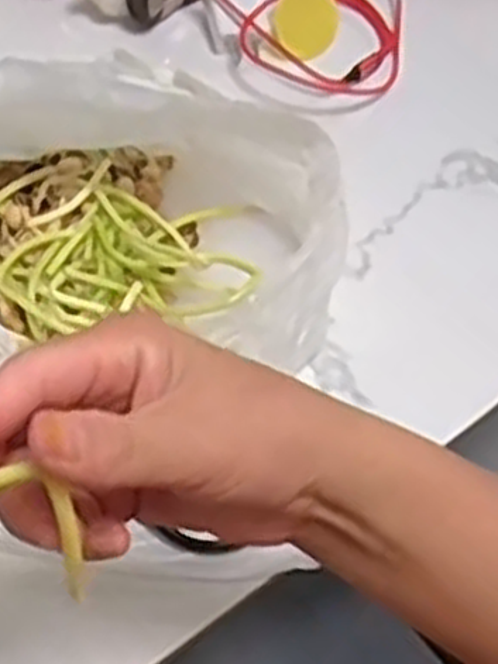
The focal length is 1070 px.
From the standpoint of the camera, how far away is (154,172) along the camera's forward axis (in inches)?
24.56

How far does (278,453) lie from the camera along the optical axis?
318 mm

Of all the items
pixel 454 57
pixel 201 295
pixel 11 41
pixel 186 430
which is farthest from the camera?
pixel 454 57

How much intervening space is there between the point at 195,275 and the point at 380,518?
0.25 meters

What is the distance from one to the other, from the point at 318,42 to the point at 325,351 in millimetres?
288

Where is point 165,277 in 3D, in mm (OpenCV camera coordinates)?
(-44, -29, 562)

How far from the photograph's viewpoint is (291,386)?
1.100 ft

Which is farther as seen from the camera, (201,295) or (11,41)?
(11,41)

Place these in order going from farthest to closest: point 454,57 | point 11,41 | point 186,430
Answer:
point 454,57 → point 11,41 → point 186,430

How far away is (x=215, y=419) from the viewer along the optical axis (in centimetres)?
31.1

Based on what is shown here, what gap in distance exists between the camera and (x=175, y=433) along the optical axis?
0.30 metres

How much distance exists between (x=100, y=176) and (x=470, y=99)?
0.41 meters

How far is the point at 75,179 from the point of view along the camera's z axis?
0.59 m

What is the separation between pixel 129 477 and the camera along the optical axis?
0.956ft

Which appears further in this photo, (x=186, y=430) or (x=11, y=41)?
(x=11, y=41)

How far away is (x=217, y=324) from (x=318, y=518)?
0.21m

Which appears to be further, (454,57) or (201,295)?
(454,57)

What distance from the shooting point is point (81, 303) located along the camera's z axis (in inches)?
21.10

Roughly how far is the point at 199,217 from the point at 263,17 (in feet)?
0.61

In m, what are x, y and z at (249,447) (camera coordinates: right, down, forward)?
(0.000, 0.033, 0.311)

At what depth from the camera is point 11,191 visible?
0.58m

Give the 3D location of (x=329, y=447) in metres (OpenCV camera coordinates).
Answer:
(0.024, 0.035, 0.325)

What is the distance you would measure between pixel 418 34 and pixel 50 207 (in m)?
0.43
